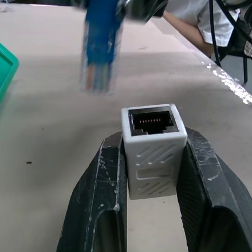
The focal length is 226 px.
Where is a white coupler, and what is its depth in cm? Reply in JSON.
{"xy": [152, 149], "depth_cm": 7.7}
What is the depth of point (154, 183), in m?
0.087
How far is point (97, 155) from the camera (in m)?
0.075
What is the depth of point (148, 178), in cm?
8.5
